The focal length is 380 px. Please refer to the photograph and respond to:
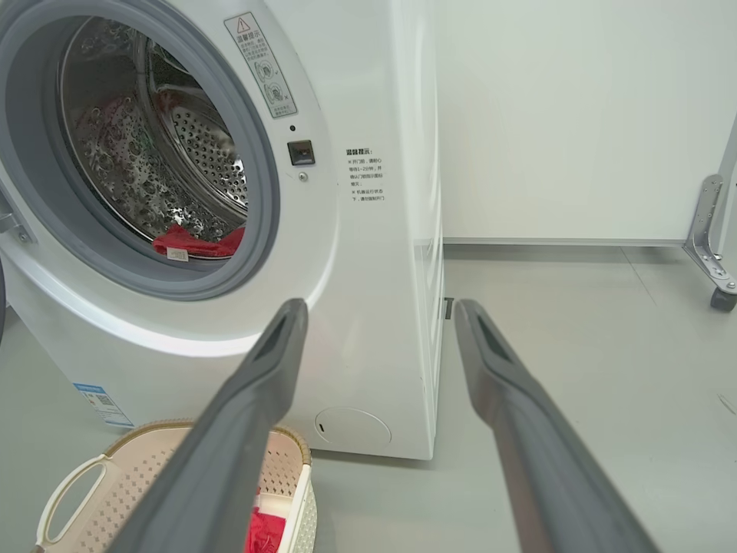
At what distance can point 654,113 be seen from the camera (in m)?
0.726

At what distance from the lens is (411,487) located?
19.78 inches

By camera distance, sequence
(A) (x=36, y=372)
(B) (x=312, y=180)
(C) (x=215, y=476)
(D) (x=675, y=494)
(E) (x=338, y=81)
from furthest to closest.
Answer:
(A) (x=36, y=372), (D) (x=675, y=494), (B) (x=312, y=180), (E) (x=338, y=81), (C) (x=215, y=476)

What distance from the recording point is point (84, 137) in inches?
22.77

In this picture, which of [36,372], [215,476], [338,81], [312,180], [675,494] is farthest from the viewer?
[36,372]

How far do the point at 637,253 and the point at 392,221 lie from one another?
877 mm

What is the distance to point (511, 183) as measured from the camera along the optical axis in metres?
0.859

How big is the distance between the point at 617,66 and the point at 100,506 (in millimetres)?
1073

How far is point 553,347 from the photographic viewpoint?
69.5cm

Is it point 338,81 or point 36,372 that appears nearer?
point 338,81

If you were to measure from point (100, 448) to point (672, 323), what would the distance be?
1076 mm

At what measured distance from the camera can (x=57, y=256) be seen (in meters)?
0.466

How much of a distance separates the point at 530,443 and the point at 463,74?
2.786ft

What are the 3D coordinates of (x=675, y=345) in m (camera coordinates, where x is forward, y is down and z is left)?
(0.652, 0.122, -0.550)

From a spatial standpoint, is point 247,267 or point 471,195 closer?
point 247,267

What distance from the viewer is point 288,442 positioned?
17.31 inches

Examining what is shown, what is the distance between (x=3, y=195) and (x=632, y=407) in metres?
0.893

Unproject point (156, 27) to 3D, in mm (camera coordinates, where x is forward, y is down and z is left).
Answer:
(308, -201, 171)

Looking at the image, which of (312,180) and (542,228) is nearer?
(312,180)

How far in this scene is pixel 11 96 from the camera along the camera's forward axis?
369 millimetres

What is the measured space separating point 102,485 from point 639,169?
106.7cm

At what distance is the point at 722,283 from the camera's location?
27.87 inches

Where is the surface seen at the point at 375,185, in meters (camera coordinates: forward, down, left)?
(0.322, -0.076, -0.005)
